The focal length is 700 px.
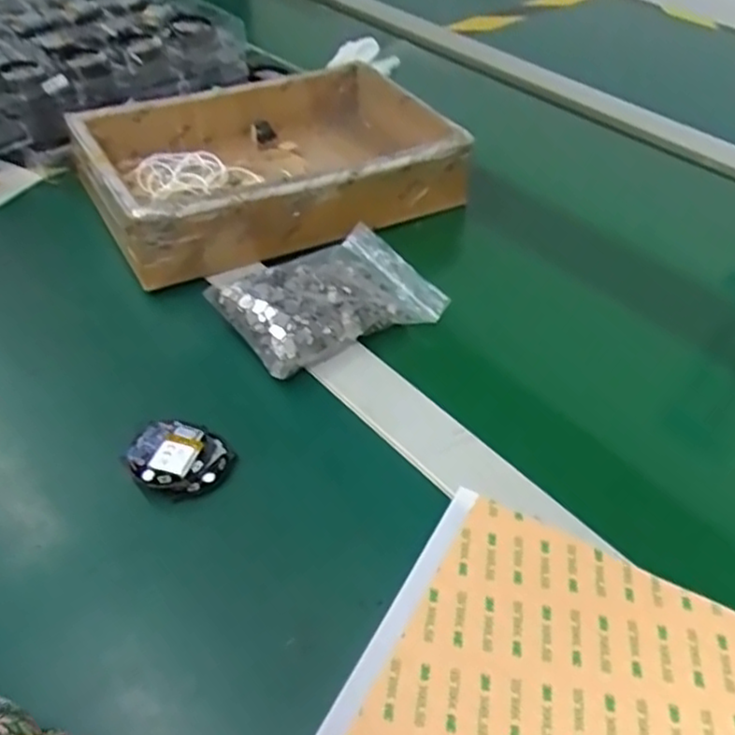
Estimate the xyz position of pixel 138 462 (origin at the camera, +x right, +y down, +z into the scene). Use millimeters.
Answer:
(-121, 50, 373)

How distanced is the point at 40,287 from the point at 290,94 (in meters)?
0.313

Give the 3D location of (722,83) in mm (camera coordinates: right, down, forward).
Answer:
(474, -379, 939)

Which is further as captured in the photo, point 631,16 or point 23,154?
point 631,16

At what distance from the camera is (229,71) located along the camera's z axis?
0.764 m

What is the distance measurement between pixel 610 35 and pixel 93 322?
879mm

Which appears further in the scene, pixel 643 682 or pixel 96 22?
pixel 96 22

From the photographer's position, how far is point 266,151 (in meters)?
0.636

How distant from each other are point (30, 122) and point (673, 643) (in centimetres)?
64.3

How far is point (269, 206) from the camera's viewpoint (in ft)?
1.649

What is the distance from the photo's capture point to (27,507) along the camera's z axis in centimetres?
36.4

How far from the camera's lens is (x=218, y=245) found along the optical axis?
0.498 metres

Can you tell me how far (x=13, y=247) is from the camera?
0.520 m

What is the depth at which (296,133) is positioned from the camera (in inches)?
27.60

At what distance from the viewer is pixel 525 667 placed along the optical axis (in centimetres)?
31.0

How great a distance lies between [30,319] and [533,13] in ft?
2.843

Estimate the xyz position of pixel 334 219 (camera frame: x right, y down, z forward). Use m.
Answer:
(-0.025, -0.112, 0.530)

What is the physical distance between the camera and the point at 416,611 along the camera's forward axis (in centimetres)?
32.7

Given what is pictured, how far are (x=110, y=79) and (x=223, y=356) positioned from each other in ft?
1.366

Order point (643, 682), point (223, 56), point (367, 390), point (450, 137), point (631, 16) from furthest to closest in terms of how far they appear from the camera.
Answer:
point (631, 16) > point (223, 56) > point (450, 137) > point (367, 390) > point (643, 682)

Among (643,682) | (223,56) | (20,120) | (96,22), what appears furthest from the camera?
(96,22)

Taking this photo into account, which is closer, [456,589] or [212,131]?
[456,589]

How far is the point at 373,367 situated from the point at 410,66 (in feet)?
2.354
